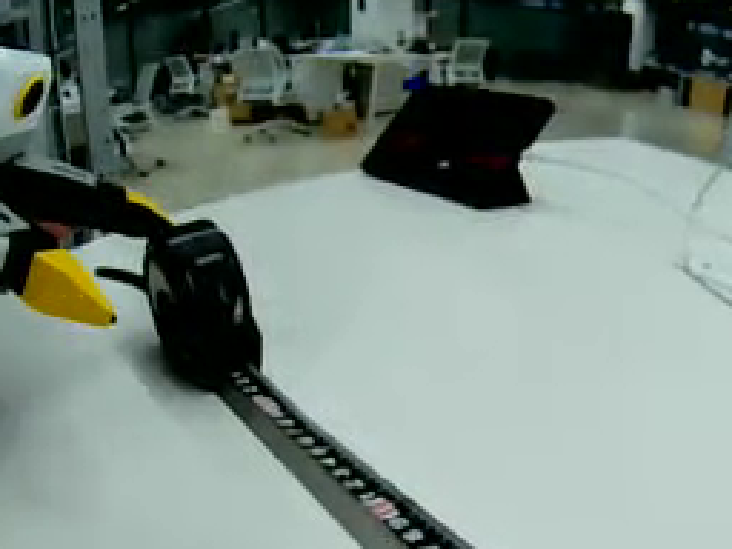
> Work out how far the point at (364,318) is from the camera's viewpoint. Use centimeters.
39.8
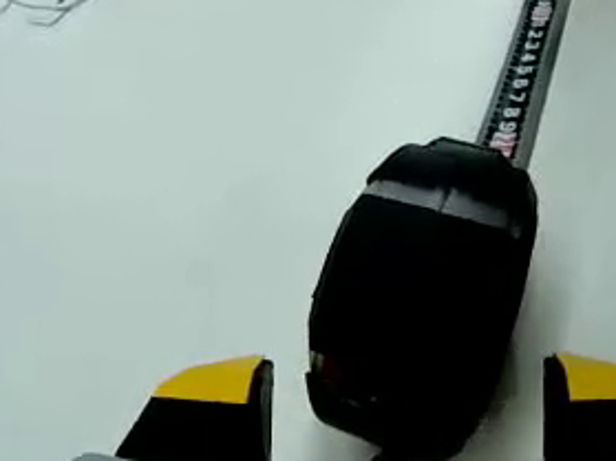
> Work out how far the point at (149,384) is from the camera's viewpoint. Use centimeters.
18.7
